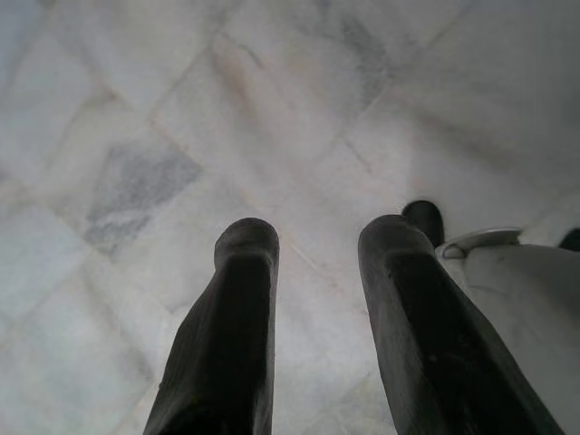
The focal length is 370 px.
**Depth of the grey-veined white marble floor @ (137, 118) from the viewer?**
approx. 24.9 inches

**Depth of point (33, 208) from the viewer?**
approx. 26.4 inches

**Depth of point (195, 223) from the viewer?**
approx. 24.9 inches

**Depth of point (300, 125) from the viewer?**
approx. 23.5 inches

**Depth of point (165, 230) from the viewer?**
approx. 25.2 inches

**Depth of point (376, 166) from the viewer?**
approx. 23.0 inches

